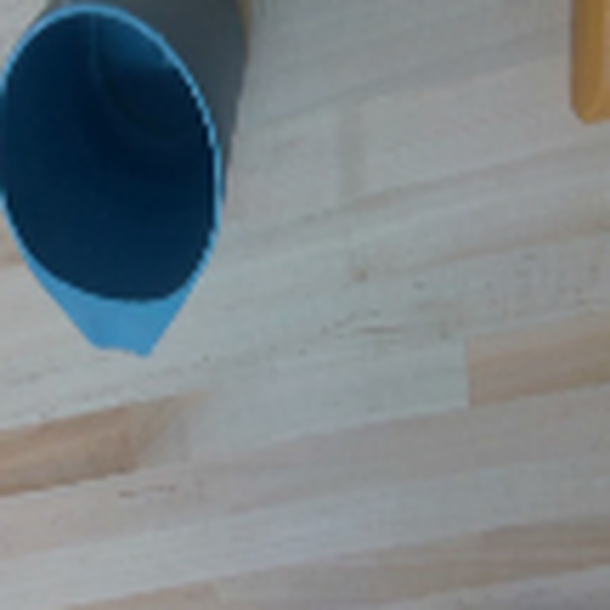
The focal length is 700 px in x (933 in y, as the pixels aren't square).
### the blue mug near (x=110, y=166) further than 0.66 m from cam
No.

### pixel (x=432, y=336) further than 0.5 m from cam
No.

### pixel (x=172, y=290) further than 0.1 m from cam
Yes.

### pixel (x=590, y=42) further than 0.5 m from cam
No.

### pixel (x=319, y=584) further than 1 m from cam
No.

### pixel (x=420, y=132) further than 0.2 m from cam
Yes.

